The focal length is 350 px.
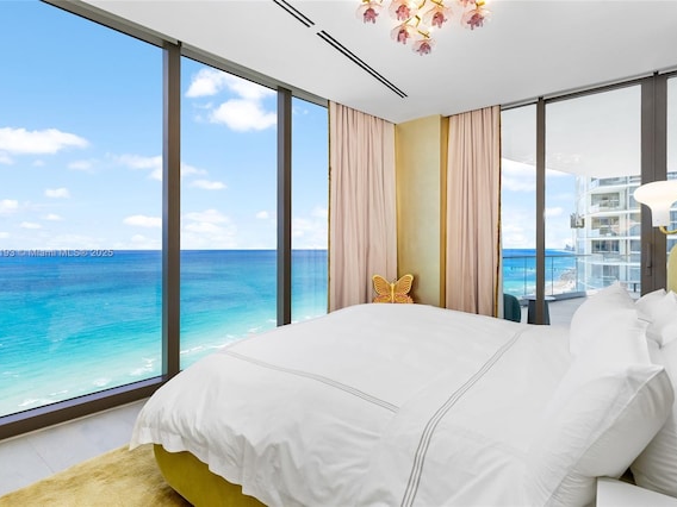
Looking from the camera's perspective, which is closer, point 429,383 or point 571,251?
point 429,383

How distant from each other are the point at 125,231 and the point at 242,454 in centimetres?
385

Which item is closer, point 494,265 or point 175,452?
point 175,452

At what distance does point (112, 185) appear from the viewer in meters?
4.11

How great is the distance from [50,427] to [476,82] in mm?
4059

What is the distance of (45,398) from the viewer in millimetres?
2669

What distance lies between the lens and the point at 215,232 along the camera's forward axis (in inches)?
217

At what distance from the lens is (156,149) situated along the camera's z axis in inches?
107

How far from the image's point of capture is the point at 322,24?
226 centimetres

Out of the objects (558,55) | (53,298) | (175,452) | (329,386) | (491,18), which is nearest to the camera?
(329,386)

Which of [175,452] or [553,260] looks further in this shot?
[553,260]

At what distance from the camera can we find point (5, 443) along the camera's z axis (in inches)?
78.2

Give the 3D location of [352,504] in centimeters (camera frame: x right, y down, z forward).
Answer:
(4, 66, 92)

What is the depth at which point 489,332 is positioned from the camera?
188cm

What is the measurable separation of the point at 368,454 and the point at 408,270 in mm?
3354

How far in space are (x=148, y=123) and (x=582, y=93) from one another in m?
4.91

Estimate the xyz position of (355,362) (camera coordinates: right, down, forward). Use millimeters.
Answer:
(68, 420, 1341)

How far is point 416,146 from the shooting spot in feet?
13.5

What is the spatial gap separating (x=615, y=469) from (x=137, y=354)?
450 cm

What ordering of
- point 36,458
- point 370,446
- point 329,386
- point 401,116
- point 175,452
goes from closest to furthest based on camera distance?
point 370,446, point 329,386, point 175,452, point 36,458, point 401,116

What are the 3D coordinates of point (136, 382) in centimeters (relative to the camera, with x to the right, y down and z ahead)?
(-149, 96, 259)

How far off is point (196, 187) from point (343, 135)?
2793 mm

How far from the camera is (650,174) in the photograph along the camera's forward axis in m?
2.93
